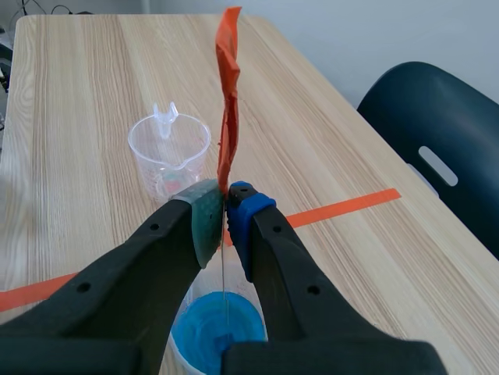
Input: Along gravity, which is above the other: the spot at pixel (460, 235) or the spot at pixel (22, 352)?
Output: the spot at pixel (22, 352)
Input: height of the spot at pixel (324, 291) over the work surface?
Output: 27.2 cm
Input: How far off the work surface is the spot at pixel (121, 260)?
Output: 26.3 cm
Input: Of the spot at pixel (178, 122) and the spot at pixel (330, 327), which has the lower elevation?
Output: the spot at pixel (178, 122)
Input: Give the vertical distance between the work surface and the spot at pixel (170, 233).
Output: 25.6 cm
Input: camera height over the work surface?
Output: 33.3 cm
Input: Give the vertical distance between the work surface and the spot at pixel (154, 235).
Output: 25.8 cm
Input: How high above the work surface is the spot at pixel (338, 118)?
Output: 0.0 cm
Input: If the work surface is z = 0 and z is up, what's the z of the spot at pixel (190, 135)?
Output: 6.1 cm
